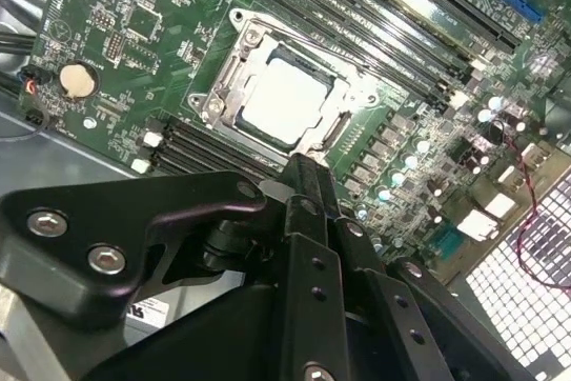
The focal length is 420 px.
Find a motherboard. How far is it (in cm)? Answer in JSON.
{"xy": [389, 65], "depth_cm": 25.1}
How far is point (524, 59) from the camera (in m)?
0.25
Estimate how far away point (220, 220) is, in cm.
10.4
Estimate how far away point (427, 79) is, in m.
0.25
